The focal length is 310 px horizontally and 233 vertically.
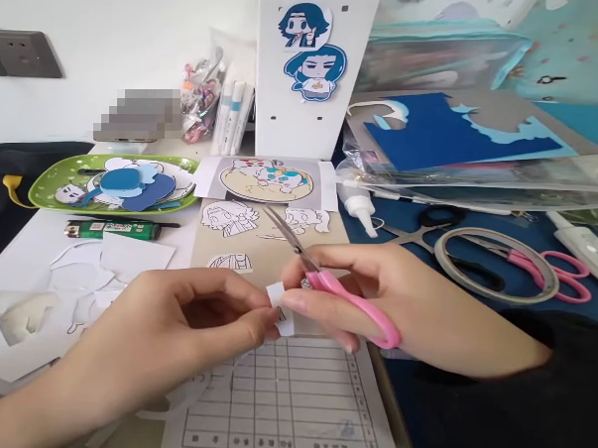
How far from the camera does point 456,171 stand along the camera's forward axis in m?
0.318

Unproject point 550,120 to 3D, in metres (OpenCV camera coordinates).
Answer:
(0.259, -0.150, 0.372)

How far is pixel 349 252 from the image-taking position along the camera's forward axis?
0.191 m

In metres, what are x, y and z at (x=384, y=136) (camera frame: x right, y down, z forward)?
(0.083, -0.118, 0.322)

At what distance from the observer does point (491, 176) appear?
0.323m

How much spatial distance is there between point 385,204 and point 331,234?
104 mm

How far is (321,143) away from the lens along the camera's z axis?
1.198 feet

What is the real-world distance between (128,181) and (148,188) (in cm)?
2.7

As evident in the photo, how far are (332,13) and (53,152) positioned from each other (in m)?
0.555

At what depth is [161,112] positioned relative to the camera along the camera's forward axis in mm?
405

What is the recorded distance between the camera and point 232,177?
12.24 inches

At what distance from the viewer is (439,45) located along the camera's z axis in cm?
36.1

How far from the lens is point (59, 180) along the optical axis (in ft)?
0.990

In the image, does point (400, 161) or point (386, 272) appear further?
point (400, 161)

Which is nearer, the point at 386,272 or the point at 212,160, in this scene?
the point at 386,272

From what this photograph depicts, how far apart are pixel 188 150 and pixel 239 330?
0.327m

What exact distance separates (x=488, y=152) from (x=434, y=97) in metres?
0.114

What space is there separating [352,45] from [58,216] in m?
0.345

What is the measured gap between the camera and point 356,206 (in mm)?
327

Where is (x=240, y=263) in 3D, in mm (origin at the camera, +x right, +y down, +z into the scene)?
(-48, 40, 255)
